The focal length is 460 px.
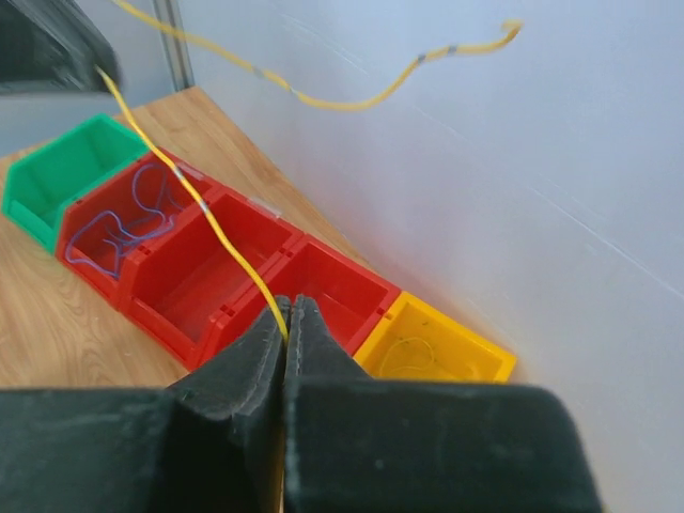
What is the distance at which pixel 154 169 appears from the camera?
566mm

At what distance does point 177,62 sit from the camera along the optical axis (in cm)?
76.8

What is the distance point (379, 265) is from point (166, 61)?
0.54 metres

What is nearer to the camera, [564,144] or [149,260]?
[564,144]

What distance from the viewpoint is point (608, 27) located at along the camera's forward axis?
9.69 inches

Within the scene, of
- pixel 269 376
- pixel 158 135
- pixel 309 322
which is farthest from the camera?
pixel 158 135

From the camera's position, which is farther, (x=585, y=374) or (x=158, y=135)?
(x=158, y=135)

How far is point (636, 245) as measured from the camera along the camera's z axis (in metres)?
0.29

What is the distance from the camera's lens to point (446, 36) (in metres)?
0.33

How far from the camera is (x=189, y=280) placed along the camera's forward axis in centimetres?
53.7

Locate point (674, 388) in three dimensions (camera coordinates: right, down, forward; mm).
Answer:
(216, 86, 315)

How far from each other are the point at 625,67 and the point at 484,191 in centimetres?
13.3

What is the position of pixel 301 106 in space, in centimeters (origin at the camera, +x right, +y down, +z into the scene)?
(-4.7, -17.5, 53.0)

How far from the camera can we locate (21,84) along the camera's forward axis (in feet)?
0.48

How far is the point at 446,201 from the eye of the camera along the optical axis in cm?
41.0

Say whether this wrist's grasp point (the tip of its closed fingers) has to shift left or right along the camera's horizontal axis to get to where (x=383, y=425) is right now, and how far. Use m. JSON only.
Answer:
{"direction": "right", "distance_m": 0.021}

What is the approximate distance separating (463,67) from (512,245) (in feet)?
0.46

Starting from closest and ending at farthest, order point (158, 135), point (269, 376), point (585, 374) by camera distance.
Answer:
1. point (269, 376)
2. point (585, 374)
3. point (158, 135)

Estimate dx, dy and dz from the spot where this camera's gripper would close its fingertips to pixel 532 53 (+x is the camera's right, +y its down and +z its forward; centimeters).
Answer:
(13.2, -14.0, 13.6)

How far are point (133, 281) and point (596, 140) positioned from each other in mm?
422

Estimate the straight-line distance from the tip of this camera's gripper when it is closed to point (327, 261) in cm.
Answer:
34.1

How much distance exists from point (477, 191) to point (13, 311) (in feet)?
1.71

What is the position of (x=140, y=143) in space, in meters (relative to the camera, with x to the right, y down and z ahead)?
(-0.264, -0.148, 0.580)

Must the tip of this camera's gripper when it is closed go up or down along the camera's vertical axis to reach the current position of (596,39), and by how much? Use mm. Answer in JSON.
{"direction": "up", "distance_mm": 133}

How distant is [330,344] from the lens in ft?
0.33

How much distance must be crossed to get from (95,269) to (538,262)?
442 mm

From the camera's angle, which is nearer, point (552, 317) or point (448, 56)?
point (448, 56)
